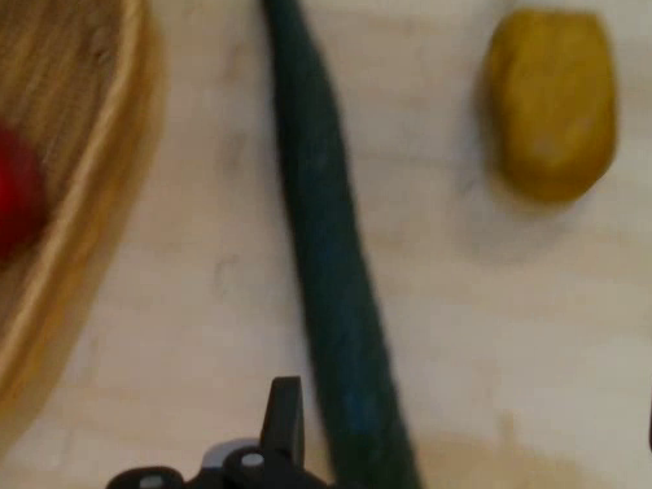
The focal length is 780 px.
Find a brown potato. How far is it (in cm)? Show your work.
Position in the image: (551, 101)
Edge pixels: (544, 8), (553, 206)
Apparent span = √((553 − 544)² + (206 − 8)²) = 198 px
Physical span ≈ 9.3 cm
Distance from the camera = focal length × physical span / apparent span = 780 × 9.3 / 198 = 36.6 cm
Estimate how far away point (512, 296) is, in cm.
39.4
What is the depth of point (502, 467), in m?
0.38
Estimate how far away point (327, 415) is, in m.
0.37
